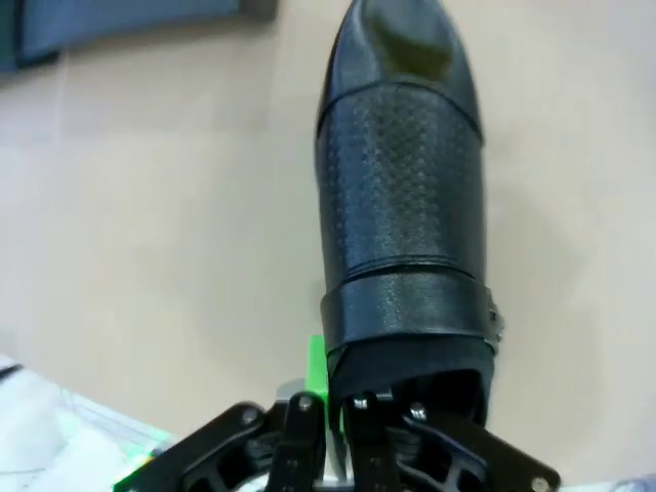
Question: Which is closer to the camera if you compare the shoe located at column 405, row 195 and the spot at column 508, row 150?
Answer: The shoe located at column 405, row 195.

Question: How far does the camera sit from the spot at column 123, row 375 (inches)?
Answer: 12 in.

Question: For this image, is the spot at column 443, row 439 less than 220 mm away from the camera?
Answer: Yes.

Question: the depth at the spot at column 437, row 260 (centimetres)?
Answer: 13 cm.

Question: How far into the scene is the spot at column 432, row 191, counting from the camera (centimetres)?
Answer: 13 cm.

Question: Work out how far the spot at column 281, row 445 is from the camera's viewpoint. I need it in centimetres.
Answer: 9 cm.

